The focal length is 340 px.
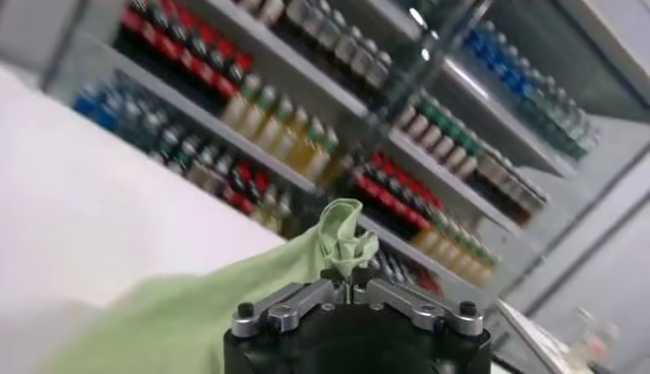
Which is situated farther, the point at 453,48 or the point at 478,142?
the point at 478,142

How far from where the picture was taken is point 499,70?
134.1 cm

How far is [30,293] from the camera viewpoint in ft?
0.872

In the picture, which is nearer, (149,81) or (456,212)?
(149,81)

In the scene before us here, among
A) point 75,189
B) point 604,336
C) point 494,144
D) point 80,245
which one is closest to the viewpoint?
point 80,245

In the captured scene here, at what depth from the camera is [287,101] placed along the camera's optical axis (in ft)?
4.323

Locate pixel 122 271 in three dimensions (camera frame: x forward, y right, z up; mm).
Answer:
(335, -204, -80)

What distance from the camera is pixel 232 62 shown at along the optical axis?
1187 millimetres

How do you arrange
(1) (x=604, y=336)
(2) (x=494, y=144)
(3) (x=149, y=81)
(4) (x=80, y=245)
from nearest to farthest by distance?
(4) (x=80, y=245)
(3) (x=149, y=81)
(1) (x=604, y=336)
(2) (x=494, y=144)

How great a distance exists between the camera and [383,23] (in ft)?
4.453

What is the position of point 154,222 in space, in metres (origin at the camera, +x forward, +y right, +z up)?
(0.426, -0.217, -0.038)

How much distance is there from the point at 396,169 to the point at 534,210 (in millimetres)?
711

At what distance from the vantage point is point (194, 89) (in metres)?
1.194

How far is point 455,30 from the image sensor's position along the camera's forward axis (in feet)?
3.711

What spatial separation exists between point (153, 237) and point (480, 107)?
1419 mm

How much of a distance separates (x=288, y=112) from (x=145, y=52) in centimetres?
52.2

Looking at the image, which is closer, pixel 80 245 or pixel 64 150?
pixel 80 245

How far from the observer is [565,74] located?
1.509 metres

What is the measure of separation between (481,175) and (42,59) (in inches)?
83.63

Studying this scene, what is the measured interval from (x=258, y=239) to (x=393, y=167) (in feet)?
3.153

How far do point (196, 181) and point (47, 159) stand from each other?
34.31 inches

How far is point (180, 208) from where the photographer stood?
0.485 metres

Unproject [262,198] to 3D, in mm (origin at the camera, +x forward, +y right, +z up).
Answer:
(1347, -251, -25)
